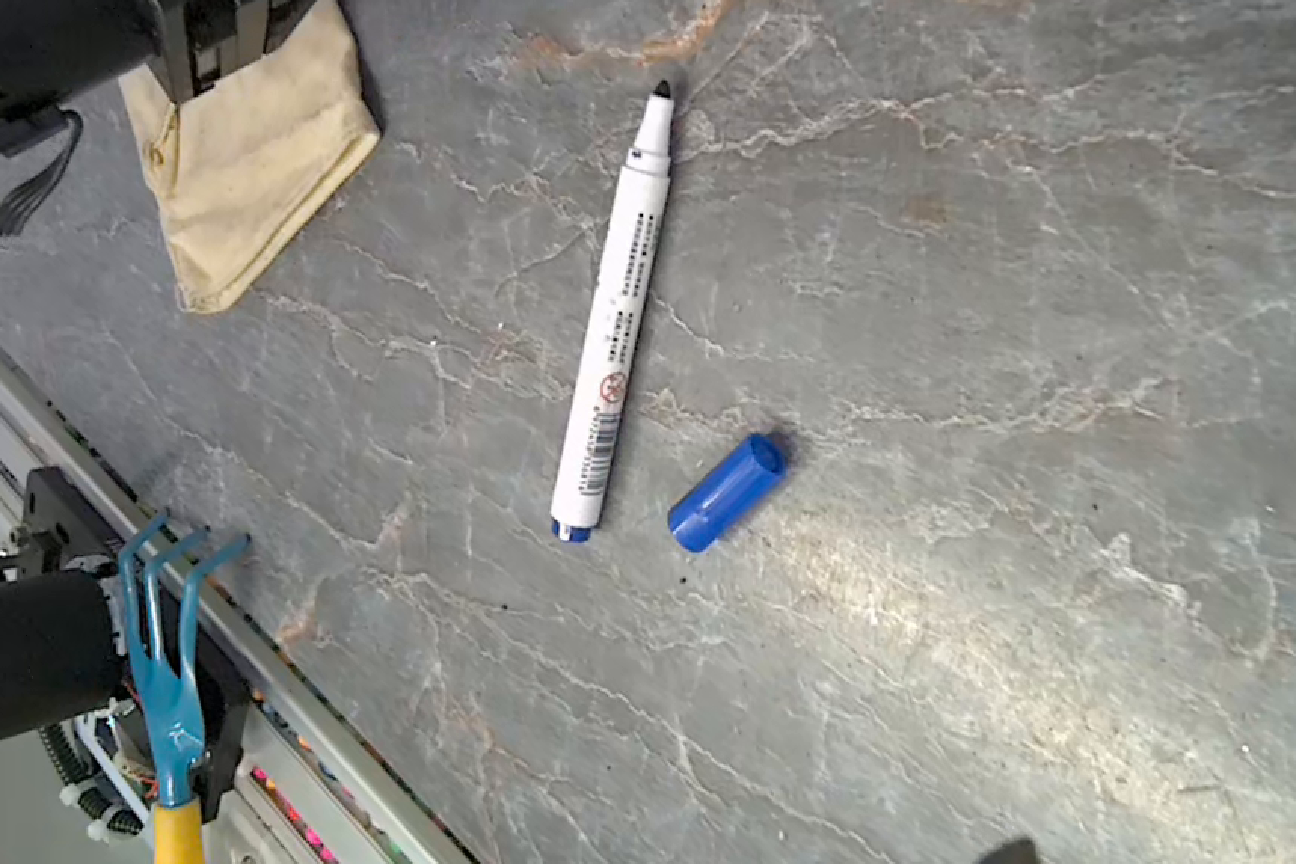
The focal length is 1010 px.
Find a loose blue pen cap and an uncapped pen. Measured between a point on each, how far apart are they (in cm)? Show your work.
Loose blue pen cap: at (726, 493), depth ≈ 25.9 cm
Uncapped pen: at (616, 312), depth ≈ 27.7 cm
Offset in the image plane ≈ 5.4 cm
Depth offset = 27.7 - 25.9 = 1.8 cm
Total distance = √(offset in the image plane² + depth offset²) = √(5.4² + 1.8²) = 5.7 cm
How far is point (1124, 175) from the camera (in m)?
0.210
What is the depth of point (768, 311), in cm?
26.2
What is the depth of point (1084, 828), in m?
0.223
